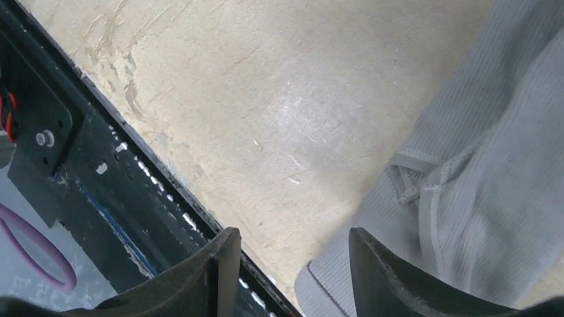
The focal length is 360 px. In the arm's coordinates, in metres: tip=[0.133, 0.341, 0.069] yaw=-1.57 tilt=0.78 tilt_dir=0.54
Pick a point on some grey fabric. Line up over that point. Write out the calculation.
Grey fabric: at (519, 160)
Where the gripper would land: (343, 201)
Error right in the image ≈ 0.079 m
Error up in the image ≈ 0.032 m
Image right, in the arm's axes = (cos(yaw), sin(yaw)) = (cos(-1.57), sin(-1.57)) = (0.001, -1.000)
Image up, in the arm's axes = (-sin(yaw), cos(yaw)) = (1.000, 0.001)
Move = error right × image right + error up × image up = 0.079 × (0.001, -1.000) + 0.032 × (1.000, 0.001) = (0.032, -0.079) m
New position = tip + move = (0.133, 0.341) + (0.032, -0.079) = (0.165, 0.262) m
Length of the move = √(0.032² + (-0.079)²) = 0.085 m
Lined up before moving (within 0.02 m)? 0.085 ≥ 0.02, so no
